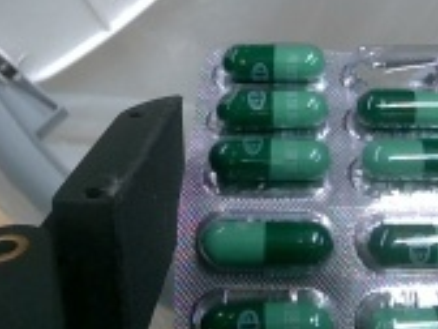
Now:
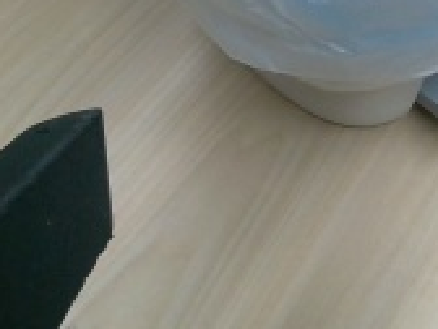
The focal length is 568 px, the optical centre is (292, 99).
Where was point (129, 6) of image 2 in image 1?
hidden
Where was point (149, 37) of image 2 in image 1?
hidden
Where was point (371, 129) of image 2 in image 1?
out of view
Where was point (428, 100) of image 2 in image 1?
hidden
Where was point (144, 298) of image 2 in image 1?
out of view
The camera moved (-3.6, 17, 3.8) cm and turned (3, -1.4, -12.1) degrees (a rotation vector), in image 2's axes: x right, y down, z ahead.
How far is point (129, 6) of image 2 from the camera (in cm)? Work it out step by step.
Same point in image 1: hidden, so can't triangulate
Estimated depth ≈ 36.6 cm
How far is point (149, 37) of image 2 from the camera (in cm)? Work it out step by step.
Same point in image 1: hidden, so can't triangulate
Estimated depth ≈ 35.2 cm
